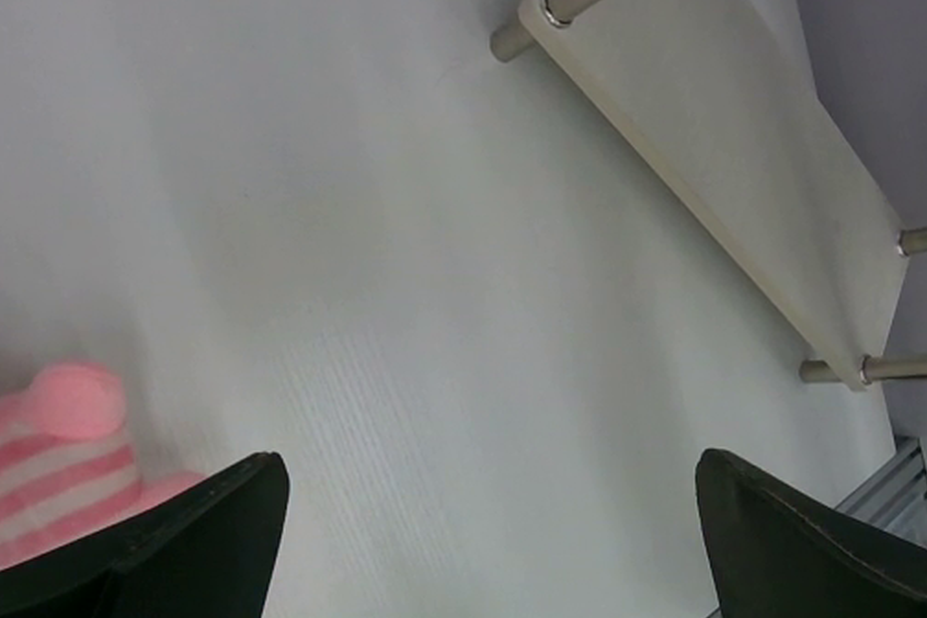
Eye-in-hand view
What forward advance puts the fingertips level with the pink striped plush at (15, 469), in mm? ~84 mm
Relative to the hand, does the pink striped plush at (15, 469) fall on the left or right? left
